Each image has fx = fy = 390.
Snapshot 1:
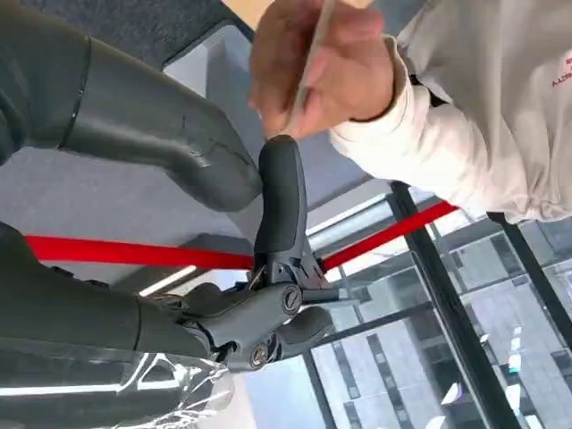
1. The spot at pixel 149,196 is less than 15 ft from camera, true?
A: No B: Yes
B
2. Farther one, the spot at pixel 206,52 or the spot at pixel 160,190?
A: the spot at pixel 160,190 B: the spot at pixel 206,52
A
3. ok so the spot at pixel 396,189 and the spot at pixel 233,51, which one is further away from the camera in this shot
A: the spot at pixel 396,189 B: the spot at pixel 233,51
A
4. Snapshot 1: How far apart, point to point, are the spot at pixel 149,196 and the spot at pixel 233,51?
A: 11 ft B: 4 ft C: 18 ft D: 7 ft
B
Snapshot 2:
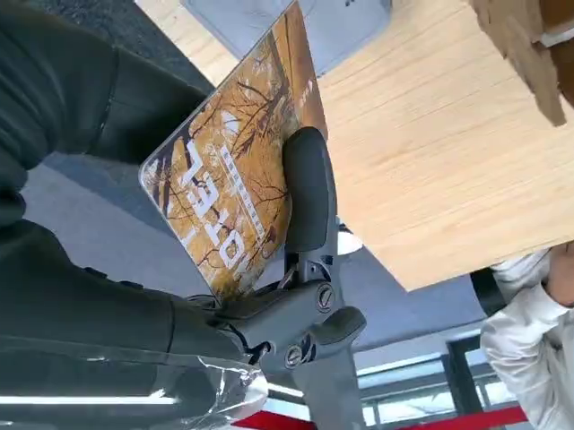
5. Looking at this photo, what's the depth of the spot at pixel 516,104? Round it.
1 ft.
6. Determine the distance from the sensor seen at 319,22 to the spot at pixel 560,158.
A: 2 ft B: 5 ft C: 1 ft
C
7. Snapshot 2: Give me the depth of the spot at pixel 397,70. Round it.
1 ft.
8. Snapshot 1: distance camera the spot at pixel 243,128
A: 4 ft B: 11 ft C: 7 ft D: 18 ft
A
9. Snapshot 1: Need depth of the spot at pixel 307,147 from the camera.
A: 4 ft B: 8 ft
B
